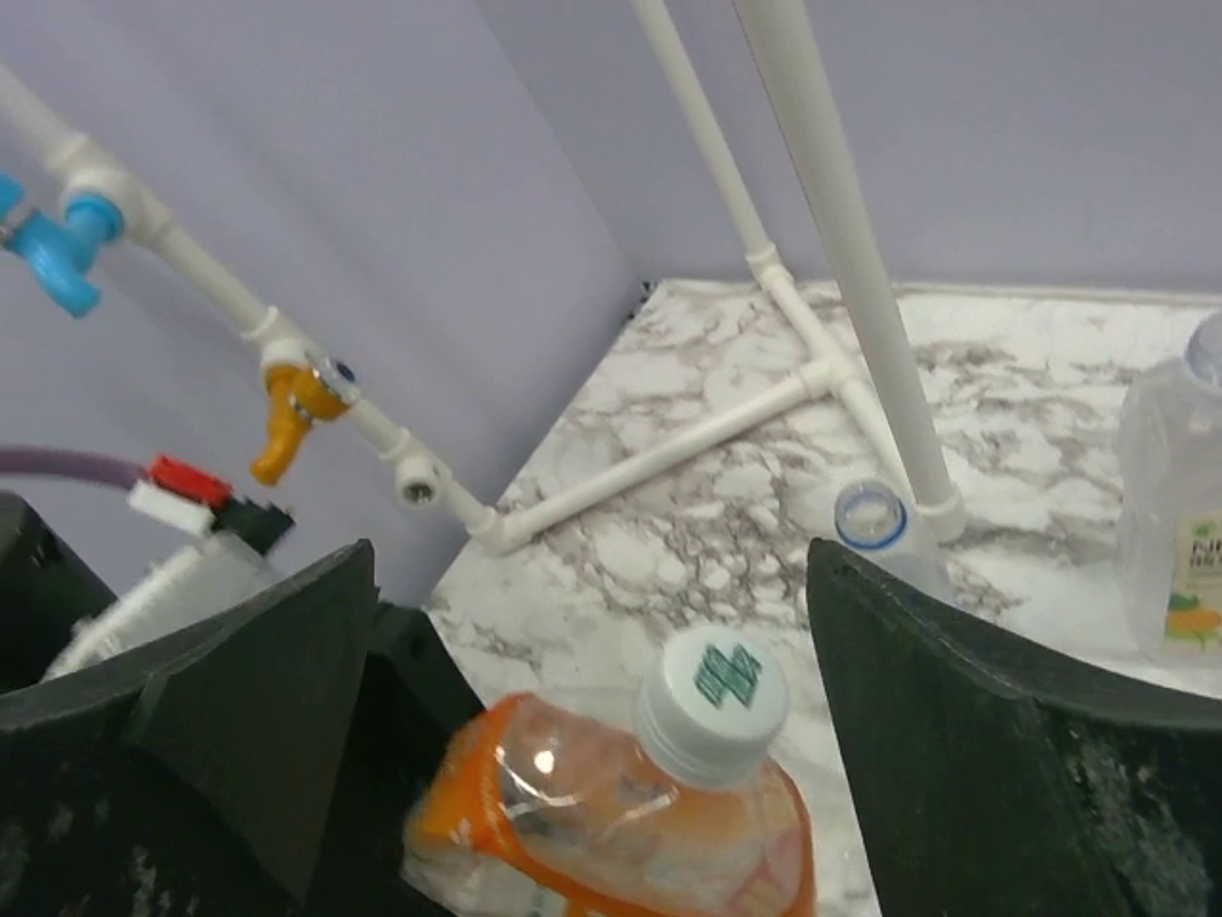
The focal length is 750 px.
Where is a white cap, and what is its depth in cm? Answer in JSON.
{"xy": [715, 696], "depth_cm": 15.8}
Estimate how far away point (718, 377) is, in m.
0.776
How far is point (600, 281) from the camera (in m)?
0.931
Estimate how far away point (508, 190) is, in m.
0.808
